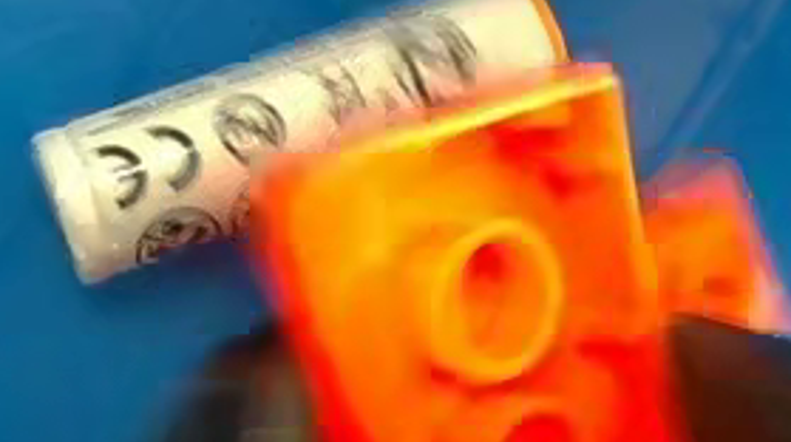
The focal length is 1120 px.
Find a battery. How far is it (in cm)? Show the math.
Pixel: (148, 177)
Opposite edges: (59, 212), (561, 33)
Span in the image = sqrt((561 - 59)^2 + (212 - 33)^2) = 533 px
True span ≈ 5.2 cm
Distance = focal length * true span / span in the image = 1120 * 5.2 / 533 = 10.9 cm
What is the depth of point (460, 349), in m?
0.089
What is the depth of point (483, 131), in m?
0.093
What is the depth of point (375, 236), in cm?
8.9
